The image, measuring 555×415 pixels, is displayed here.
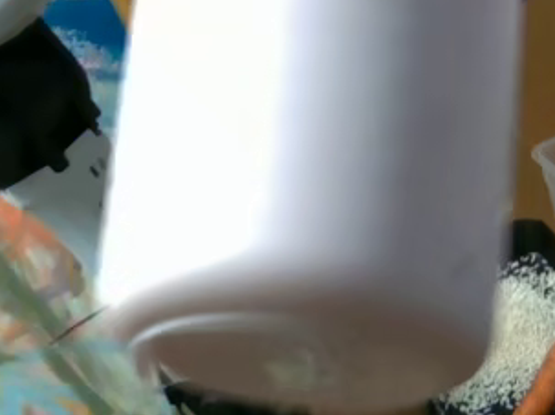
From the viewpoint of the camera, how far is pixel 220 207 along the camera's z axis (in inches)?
2.74

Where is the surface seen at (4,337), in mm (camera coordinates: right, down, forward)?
(-571, 271, 1196)

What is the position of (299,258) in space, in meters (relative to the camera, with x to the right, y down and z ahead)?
(0.002, 0.006, 0.065)

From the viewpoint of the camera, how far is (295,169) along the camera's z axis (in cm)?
6.9

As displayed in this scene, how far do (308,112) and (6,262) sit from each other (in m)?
1.167

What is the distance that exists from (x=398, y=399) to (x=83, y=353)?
1249mm

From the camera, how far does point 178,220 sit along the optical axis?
0.072 metres

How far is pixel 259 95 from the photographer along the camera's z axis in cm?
7.3

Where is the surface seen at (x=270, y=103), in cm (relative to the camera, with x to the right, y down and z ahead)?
(-0.1, -1.2, 7.2)

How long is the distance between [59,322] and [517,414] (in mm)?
951

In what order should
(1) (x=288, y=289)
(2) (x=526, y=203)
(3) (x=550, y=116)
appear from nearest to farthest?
(1) (x=288, y=289) < (2) (x=526, y=203) < (3) (x=550, y=116)

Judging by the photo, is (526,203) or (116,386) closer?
(526,203)

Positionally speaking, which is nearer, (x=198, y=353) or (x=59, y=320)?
(x=198, y=353)

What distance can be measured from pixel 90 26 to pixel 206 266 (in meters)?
0.945

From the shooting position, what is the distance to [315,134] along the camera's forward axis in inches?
2.77

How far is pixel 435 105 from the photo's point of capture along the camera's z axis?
0.249 feet

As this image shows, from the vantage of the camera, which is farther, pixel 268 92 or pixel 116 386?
pixel 116 386

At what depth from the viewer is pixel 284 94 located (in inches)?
2.85

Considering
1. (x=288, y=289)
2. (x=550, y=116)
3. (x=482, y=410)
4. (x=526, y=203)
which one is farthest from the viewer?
(x=550, y=116)

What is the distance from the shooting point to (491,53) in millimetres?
86

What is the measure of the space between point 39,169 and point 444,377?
1.126ft

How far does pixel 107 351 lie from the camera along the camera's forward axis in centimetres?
122.3
